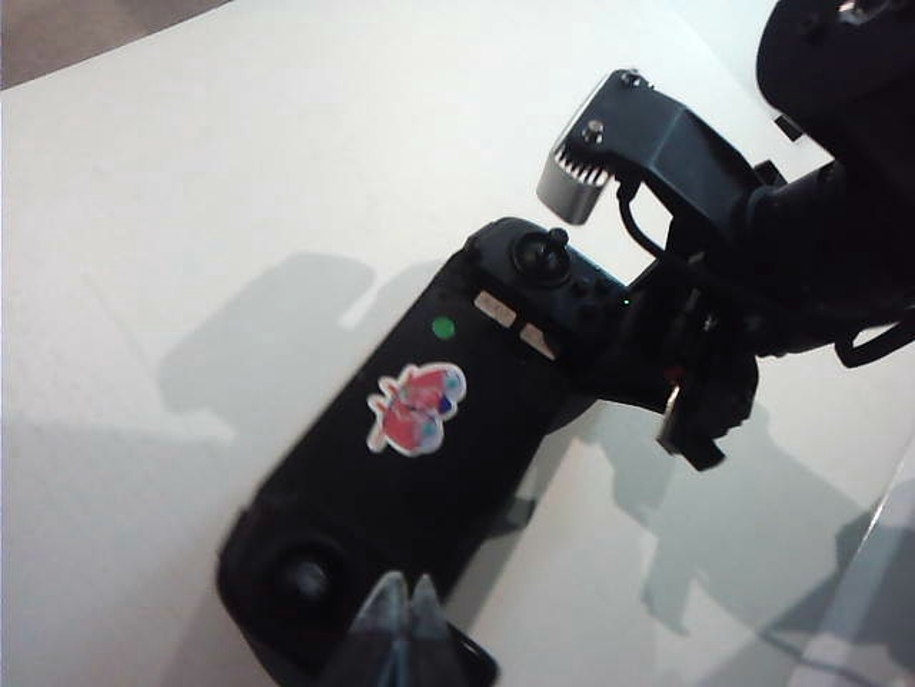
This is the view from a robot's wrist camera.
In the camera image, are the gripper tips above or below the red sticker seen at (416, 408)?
The gripper tips appear below the red sticker seen at (416, 408) in the camera image.
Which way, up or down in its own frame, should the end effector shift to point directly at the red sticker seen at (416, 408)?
Move the gripper down.
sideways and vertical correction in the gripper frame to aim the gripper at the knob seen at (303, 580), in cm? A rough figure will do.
Shift 5 cm to the left and 9 cm down.
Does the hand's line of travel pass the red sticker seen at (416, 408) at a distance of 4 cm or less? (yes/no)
No
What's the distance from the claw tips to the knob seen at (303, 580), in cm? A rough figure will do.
13 cm, roughly.
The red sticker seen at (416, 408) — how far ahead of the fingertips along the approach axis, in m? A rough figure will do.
Estimated 0.15 m.
